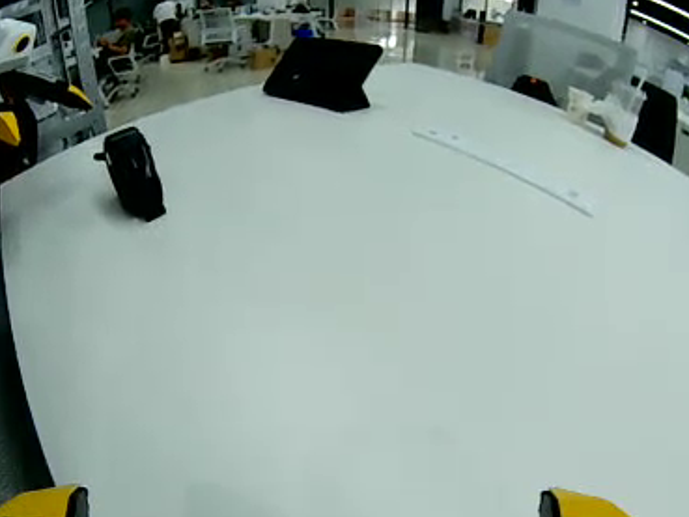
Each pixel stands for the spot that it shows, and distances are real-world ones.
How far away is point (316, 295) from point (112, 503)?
198mm

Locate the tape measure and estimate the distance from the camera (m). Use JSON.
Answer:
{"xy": [133, 170], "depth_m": 0.371}

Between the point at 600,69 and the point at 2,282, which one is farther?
the point at 600,69

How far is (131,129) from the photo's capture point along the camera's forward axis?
387mm

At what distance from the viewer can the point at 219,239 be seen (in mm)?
342

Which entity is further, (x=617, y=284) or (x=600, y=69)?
(x=600, y=69)

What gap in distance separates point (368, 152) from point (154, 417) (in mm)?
394

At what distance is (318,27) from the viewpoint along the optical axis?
4.461 meters

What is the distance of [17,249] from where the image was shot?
0.346 meters

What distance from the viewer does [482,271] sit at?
1.041 ft

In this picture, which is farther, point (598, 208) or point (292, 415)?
point (598, 208)

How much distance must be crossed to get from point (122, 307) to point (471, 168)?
414 millimetres

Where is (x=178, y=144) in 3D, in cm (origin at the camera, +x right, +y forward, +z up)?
(-24.2, 53.4, 17.4)

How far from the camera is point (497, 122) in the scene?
2.075ft

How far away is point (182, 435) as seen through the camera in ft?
0.654

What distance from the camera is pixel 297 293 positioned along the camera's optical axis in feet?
0.955

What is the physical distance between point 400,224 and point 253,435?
0.232 meters

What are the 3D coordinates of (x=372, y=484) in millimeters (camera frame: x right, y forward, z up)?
(16, 183, -118)
